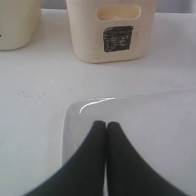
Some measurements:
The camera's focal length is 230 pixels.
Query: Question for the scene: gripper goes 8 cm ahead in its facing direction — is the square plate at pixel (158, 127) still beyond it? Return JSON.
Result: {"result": true}
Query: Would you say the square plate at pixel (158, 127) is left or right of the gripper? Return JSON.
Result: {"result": "right"}
